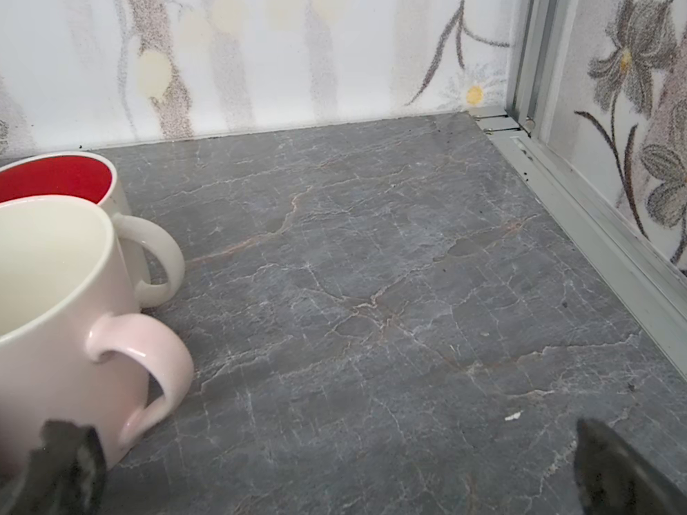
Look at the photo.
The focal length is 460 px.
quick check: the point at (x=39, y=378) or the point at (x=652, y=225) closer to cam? point at (x=39, y=378)
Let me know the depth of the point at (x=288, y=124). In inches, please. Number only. 19.8
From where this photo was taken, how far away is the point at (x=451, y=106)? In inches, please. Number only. 20.4
